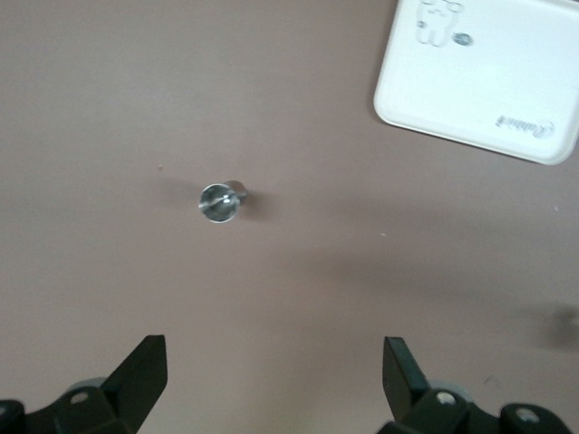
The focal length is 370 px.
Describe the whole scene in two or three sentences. The view is mostly a smooth, beige-grey surface with soft shadows. A small shiny silver object sits near the middle, and a white item with a faint cartoon drawing is cut off at the top right. Two black gripper fingers come in from the bottom edge.
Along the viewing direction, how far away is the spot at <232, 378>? About 62.2 cm
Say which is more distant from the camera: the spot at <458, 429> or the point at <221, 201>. The point at <221, 201>
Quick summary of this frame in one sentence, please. A gripper with two black fingers faces a plain beige surface with a small shiny metallic object and part of a white item with rounded corners on it.
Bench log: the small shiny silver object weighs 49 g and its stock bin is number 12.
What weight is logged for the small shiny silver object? It's logged at 49 g.
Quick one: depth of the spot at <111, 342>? About 61.1 cm
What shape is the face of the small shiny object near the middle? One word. Round
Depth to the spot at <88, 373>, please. About 62.1 cm
